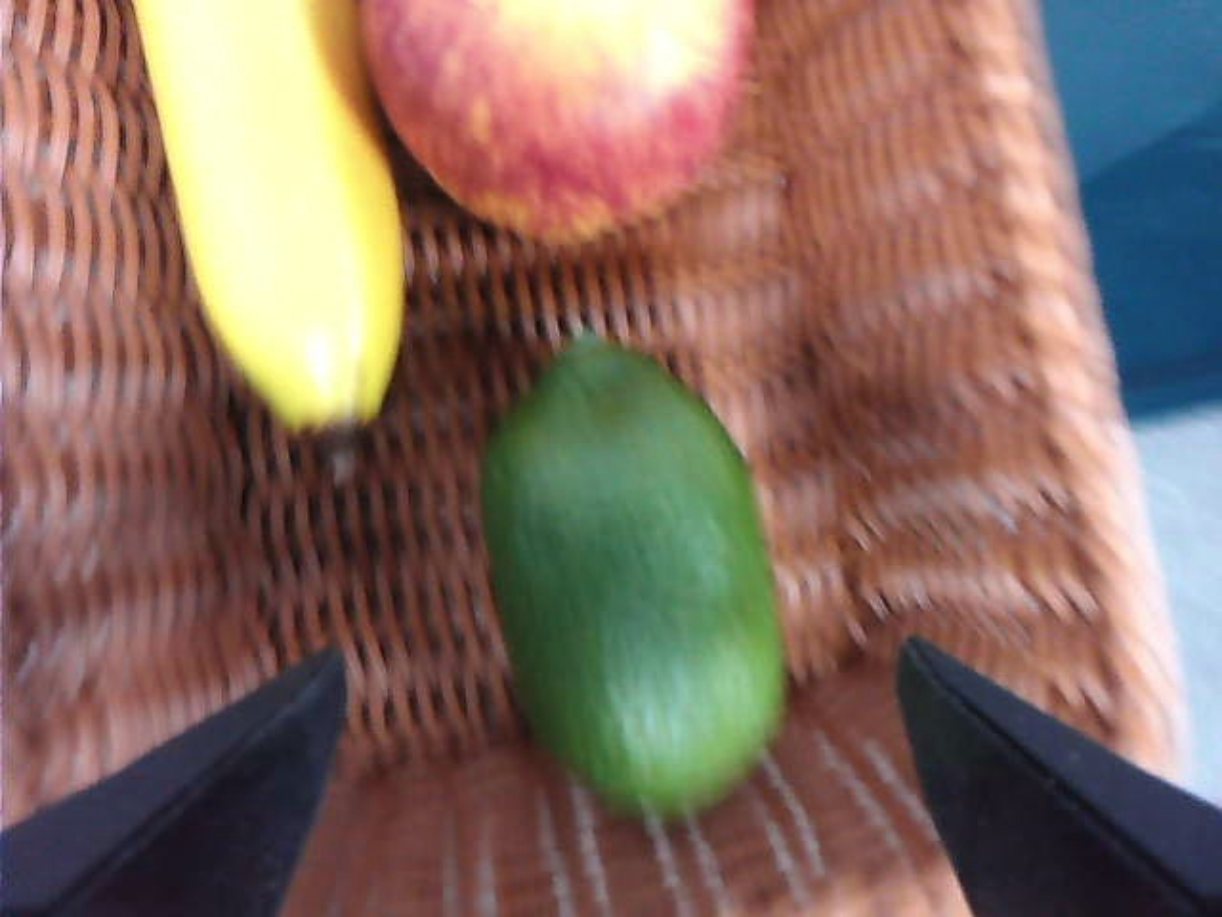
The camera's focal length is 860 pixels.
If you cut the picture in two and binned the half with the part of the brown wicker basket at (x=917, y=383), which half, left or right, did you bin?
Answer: Right
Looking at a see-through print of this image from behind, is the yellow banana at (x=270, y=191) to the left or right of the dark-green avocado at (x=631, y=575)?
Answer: Right
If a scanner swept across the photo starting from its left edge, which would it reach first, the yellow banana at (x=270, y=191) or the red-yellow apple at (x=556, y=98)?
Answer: The yellow banana
